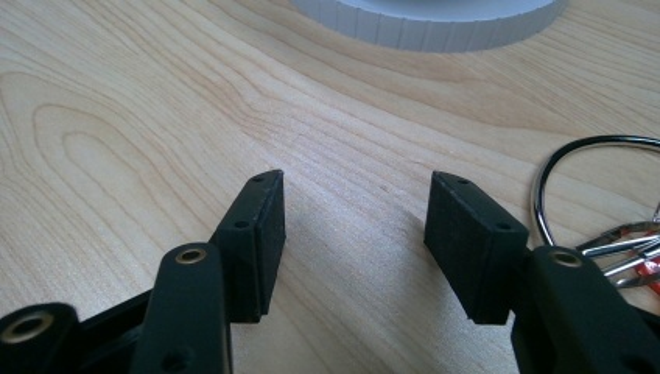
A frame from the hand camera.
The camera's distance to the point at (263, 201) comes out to 7.7 centimetres.
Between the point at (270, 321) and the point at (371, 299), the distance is 3.0 centimetres.
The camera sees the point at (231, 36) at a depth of 15.7 centimetres.
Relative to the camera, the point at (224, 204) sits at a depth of 11.4 centimetres.
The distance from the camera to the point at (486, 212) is 7.3 centimetres.
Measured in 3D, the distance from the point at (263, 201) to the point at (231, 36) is 11.3 centimetres.
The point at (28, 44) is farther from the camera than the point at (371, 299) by 5.5 centimetres.
